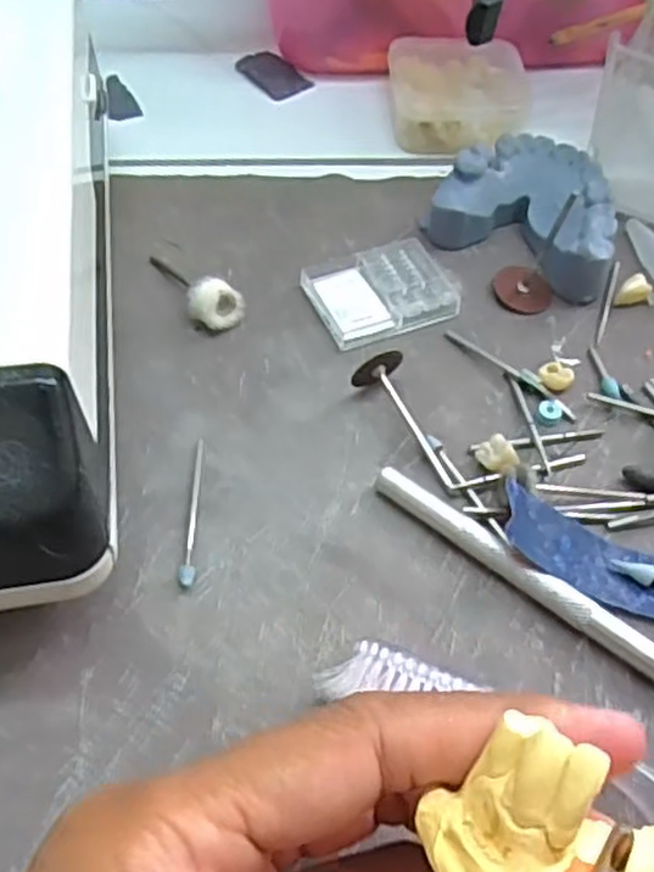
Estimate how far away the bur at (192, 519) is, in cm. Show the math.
Edge pixels: (203, 440), (182, 589)
True span ≈ 4.1 cm
Span in the image = √((203 - 182)² + (589 - 440)²) = 150 px
Focal length ≈ 820 px
Distance from the camera = focal length · true span / span in the image = 820 · 4.1 / 150 = 22.4 cm
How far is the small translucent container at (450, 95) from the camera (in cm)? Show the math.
Edge pixels: (389, 95), (531, 95)
True span ≈ 5.9 cm
Span in the image = 531 - 389 = 142 px
Distance from the camera = focal length · true span / span in the image = 820 · 5.9 / 142 = 34.1 cm
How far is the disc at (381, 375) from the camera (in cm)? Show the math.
Edge pixels: (391, 350), (450, 494)
True span ≈ 4.5 cm
Span in the image = √((450 - 391)² + (494 - 350)²) = 156 px
Distance from the camera = focal length · true span / span in the image = 820 · 4.5 / 156 = 23.7 cm
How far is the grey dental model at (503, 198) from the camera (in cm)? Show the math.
Edge pixels: (441, 182), (614, 254)
True span ≈ 6.7 cm
Span in the image = √((614 - 441)² + (254 - 182)²) = 187 px
Distance from the camera = focal length · true span / span in the image = 820 · 6.7 / 187 = 29.4 cm
